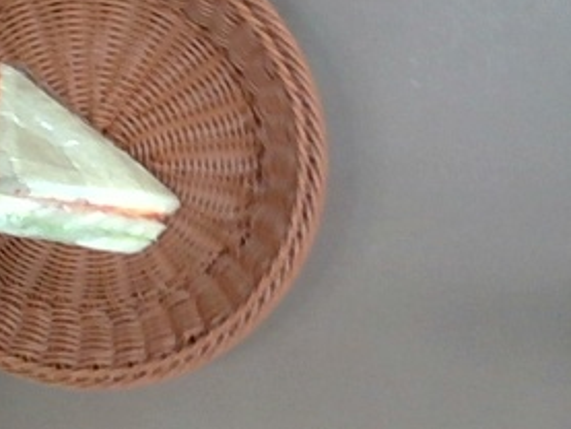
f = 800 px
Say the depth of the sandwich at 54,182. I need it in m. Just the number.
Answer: 0.418
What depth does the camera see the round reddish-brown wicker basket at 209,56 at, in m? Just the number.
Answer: 0.501
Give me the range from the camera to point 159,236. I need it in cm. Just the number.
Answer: 52.9
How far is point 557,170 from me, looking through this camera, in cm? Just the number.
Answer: 56.1
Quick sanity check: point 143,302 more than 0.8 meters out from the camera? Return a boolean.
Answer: false
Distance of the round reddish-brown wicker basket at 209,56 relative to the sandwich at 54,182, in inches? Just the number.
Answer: 5.5
